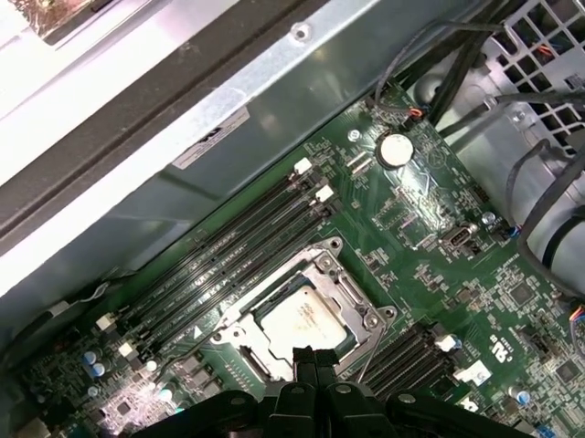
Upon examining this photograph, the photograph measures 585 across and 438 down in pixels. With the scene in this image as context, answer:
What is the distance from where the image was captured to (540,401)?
0.753ft

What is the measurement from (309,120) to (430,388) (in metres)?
0.176

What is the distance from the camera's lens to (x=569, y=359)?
9.07 inches

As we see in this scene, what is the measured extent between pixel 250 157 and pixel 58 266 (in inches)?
3.79

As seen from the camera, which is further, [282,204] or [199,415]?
[282,204]

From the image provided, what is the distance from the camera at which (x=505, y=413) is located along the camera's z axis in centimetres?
22.9

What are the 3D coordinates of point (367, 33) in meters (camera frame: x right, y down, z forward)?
(0.028, -0.072, 0.136)

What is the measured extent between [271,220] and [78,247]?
0.380ft

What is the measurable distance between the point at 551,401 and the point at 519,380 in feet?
0.081

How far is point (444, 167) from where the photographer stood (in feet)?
0.755

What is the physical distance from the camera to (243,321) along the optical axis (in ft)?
0.720

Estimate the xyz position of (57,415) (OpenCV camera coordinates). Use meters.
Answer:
(-0.139, 0.114, 0.211)

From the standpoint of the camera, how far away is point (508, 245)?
230 millimetres

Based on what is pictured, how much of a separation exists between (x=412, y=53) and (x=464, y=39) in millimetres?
45

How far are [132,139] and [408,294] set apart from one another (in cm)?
19.6

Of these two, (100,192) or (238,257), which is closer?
(100,192)

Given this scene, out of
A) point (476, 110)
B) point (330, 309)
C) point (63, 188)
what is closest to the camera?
point (63, 188)

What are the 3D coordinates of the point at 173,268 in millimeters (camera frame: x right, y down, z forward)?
(-74, 28, 223)

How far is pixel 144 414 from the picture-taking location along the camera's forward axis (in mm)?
225

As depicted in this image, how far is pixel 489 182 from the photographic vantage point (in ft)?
0.801

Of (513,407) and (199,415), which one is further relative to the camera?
(513,407)

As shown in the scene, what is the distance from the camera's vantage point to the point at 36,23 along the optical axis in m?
0.242

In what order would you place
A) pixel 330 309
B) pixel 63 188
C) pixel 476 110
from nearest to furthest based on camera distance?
pixel 63 188, pixel 330 309, pixel 476 110
